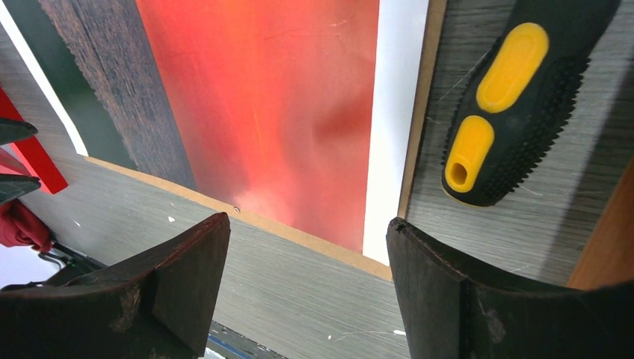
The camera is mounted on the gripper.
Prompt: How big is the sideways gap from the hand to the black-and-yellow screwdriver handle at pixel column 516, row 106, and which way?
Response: right: 2.3 in

